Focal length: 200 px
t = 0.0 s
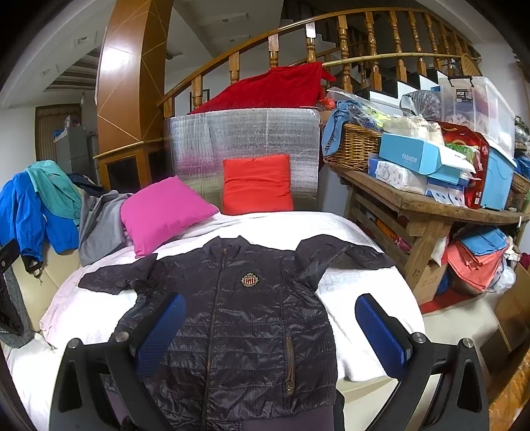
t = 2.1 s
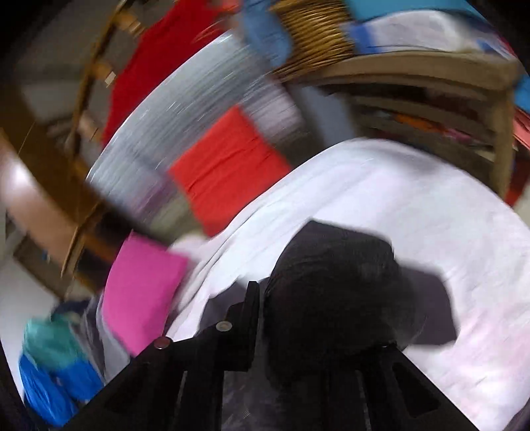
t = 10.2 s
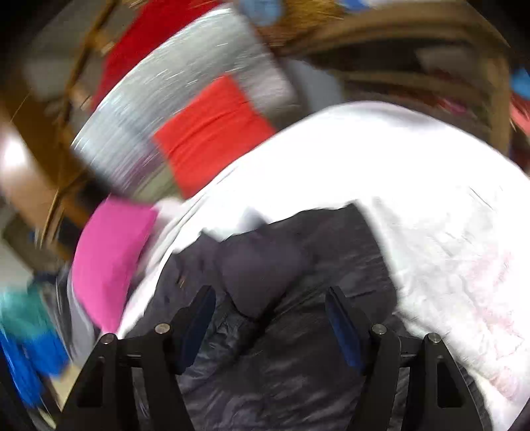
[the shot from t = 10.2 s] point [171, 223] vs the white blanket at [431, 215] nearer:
The white blanket at [431, 215]
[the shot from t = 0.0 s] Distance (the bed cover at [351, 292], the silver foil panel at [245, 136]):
41.9 inches
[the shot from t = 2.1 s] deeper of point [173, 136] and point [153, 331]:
Point [173, 136]
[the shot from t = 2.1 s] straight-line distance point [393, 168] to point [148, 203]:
40.1 inches
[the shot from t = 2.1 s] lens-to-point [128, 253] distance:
23.2 inches
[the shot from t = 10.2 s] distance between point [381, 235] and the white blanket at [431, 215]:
2.7 inches
